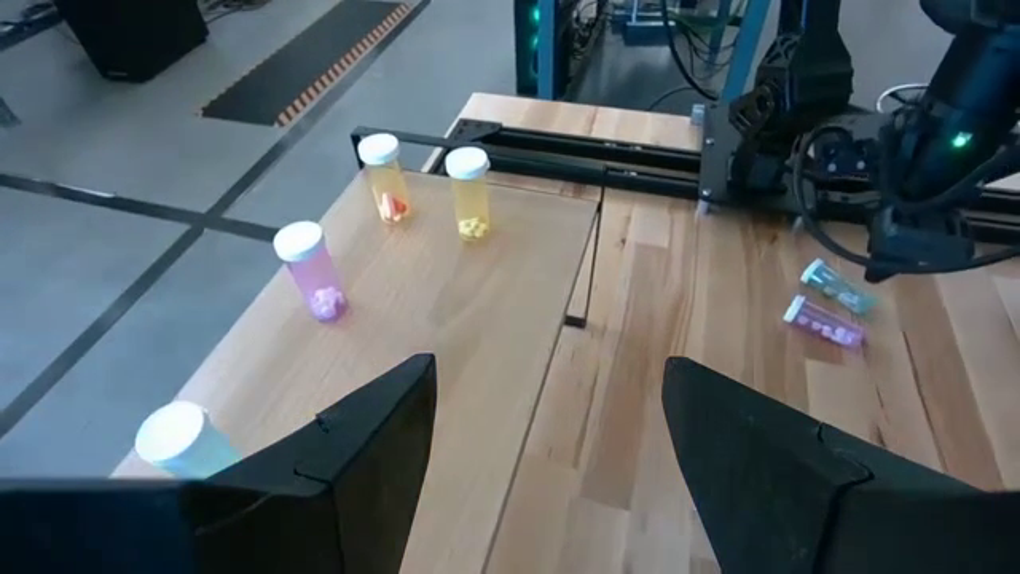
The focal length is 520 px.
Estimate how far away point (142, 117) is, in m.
2.515
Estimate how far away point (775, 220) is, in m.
0.577
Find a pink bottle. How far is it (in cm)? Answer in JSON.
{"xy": [298, 241], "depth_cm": 28.3}
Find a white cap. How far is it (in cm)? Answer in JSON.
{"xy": [469, 158], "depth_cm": 33.3}
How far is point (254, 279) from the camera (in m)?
1.743
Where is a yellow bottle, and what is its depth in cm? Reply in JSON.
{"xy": [380, 145], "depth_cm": 34.0}
